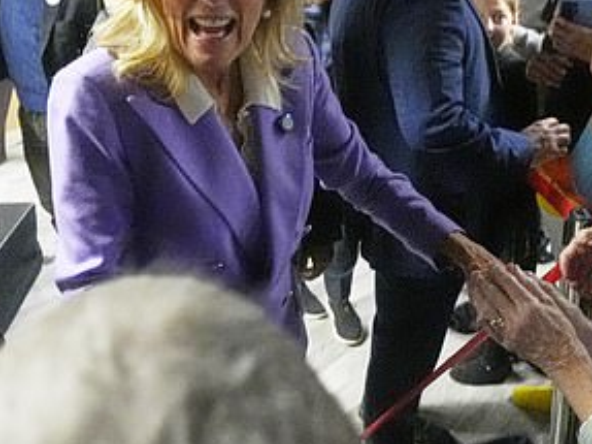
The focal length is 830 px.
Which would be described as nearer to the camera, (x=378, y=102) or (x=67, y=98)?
(x=67, y=98)

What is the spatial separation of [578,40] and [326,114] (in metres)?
1.07

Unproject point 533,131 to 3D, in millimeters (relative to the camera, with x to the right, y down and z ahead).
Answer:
(699, -267, 2396)

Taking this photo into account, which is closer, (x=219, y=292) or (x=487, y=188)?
(x=219, y=292)

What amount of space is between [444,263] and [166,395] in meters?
1.61

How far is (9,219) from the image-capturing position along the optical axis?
110 inches

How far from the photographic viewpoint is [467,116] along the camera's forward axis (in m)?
2.17

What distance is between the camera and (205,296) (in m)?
0.31

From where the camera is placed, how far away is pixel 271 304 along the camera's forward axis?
157cm

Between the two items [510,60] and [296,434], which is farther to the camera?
[510,60]

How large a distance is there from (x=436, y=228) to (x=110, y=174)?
29.6 inches

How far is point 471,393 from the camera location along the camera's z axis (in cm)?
322

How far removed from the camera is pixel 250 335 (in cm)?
29

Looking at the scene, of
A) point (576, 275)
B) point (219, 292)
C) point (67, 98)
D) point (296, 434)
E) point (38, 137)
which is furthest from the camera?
point (38, 137)

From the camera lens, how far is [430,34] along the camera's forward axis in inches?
83.1

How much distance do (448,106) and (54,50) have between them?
249 centimetres

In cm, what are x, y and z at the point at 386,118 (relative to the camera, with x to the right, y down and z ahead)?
(26, -30, 234)

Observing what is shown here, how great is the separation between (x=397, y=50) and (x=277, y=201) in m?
0.80

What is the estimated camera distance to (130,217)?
1.41 metres

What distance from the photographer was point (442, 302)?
237 cm

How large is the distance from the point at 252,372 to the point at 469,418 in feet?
9.59

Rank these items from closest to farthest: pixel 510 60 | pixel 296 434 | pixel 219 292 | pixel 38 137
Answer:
pixel 296 434, pixel 219 292, pixel 510 60, pixel 38 137

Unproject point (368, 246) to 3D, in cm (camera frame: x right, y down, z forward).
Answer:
(21, 7, 235)
